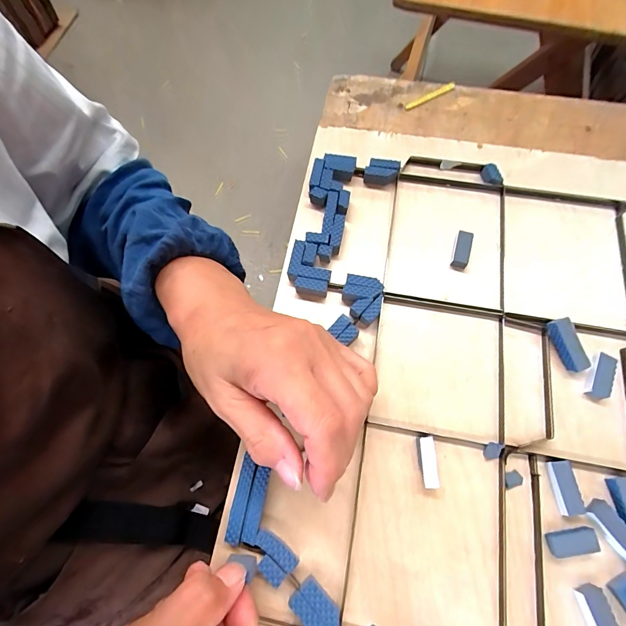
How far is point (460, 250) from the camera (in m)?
0.28
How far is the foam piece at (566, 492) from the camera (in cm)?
21.5
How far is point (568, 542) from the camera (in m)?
0.20
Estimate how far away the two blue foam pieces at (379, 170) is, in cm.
30.3
